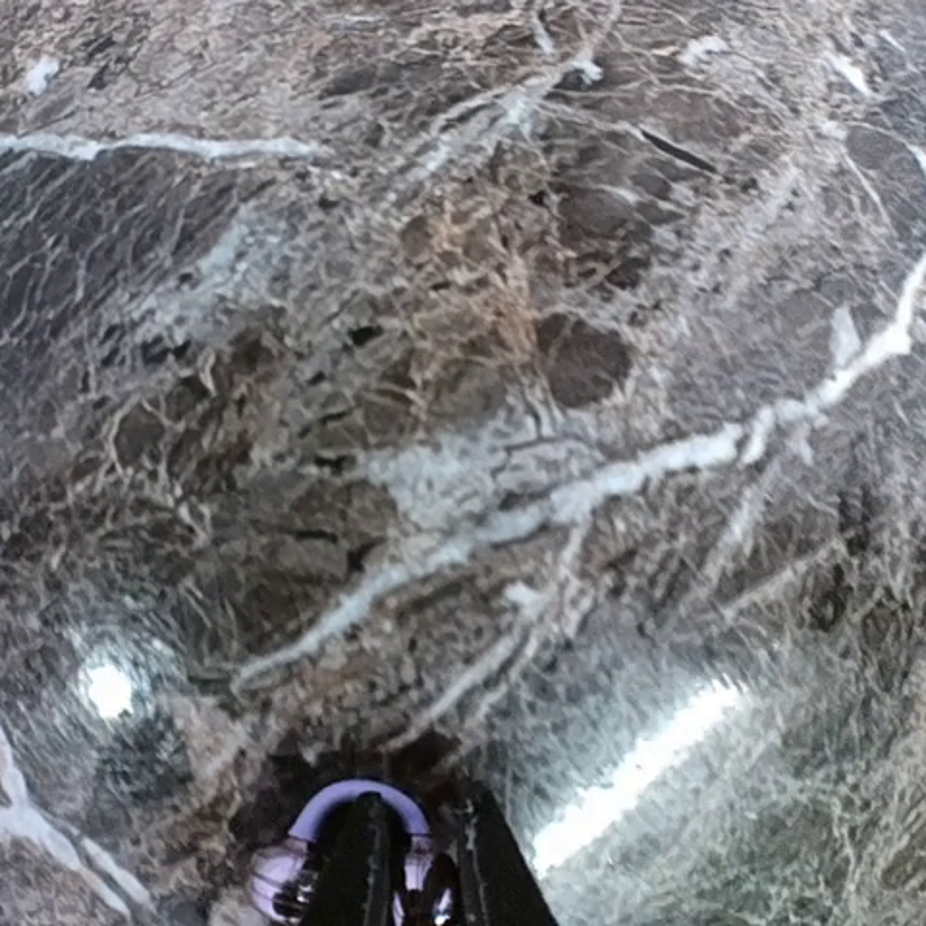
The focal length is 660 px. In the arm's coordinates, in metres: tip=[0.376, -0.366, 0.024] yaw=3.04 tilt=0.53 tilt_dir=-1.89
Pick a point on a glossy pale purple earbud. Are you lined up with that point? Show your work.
Glossy pale purple earbud: at (282, 882)
Going straight down, the gripper lands at: (422, 804)
Error right in the picture: about -0.023 m
Error up in the picture: about -0.013 m
Picture right, in the arm's axes = (cos(yaw), sin(yaw)) = (cos(3.04), sin(3.04)) = (-0.995, 0.101)
Picture up, in the arm's axes = (-sin(yaw), cos(yaw)) = (-0.101, -0.995)
Move = error right * picture right + error up * picture up = -0.023 * (-0.995, 0.101) + (-0.013) * (-0.101, -0.995) = (0.024, 0.011) m
Goal = tip + move = (0.376, -0.366) + (0.024, 0.011) = (0.400, -0.355) m
Length of the move = sqrt(0.024^2 + 0.011^2) = 0.026 m
Lined up (within 0.02 m)? 0.026 >= 0.02, so no
